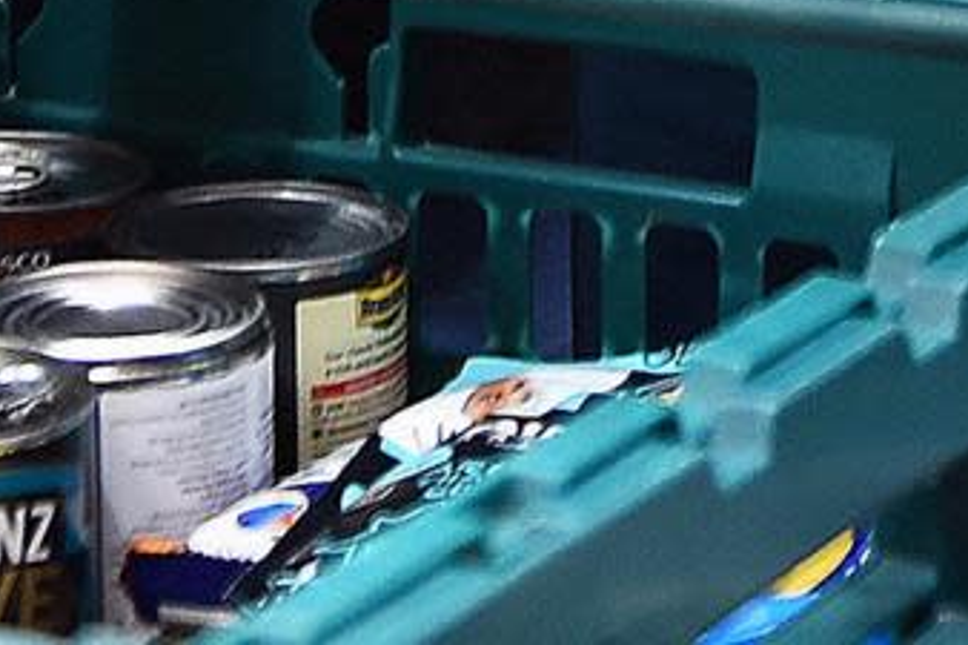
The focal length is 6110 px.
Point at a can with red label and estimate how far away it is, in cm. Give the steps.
Location: (302, 290)
Edges: (207, 187), (399, 408)
Size in pixels = sqrt((399 - 207)**2 + (408 - 187)**2) = 293 px
Actual size ~ 7.1 cm
Depth = focal length * actual size / size in pixels = 6110 * 7.1 / 293 = 148.1 cm
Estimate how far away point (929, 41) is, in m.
1.464
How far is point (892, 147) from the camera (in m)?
1.481
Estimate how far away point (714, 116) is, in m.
1.604
